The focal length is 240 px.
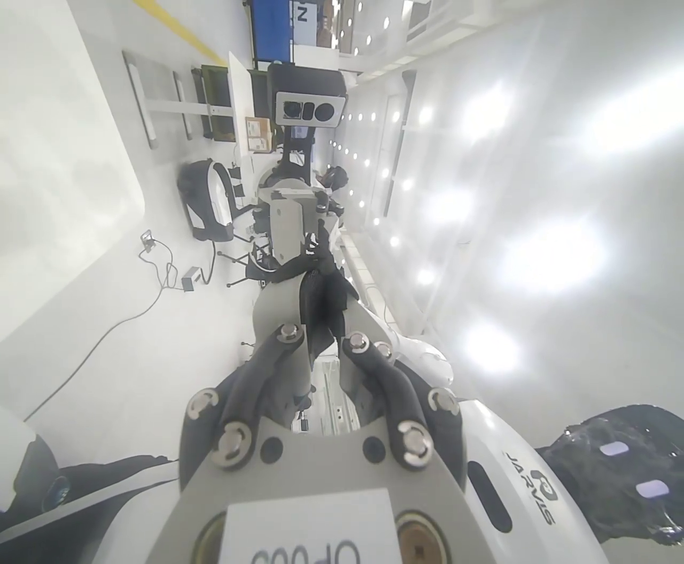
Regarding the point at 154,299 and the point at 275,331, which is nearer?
the point at 275,331

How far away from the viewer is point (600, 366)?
2904 mm

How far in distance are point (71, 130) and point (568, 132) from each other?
15.533 ft

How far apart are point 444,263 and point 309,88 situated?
5.31m

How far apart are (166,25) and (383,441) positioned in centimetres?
287.6

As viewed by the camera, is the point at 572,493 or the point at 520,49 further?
the point at 520,49

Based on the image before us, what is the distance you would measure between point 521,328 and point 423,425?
15.622ft

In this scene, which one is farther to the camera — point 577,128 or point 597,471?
point 577,128

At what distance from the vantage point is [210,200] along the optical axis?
6.523 ft

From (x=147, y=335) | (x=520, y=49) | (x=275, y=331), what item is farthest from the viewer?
(x=520, y=49)

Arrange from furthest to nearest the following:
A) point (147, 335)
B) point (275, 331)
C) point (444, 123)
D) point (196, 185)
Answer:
point (444, 123) > point (196, 185) > point (147, 335) > point (275, 331)

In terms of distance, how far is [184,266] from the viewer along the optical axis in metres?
2.04

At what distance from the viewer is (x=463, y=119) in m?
4.33

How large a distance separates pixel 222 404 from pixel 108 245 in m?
0.45

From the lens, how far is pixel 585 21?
9.382 ft

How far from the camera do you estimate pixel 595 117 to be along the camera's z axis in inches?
112.47

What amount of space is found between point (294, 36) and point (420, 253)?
4894mm

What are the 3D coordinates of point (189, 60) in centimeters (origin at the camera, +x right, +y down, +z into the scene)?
(-125.2, -197.0, 213.9)

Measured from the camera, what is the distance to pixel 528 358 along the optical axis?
11.951 ft

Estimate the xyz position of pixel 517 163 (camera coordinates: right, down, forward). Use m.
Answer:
(2.855, -1.770, 3.621)

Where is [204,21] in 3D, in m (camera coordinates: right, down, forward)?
(-1.296, -2.691, 2.479)

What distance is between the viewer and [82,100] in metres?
0.33

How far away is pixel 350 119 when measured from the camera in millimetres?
6566
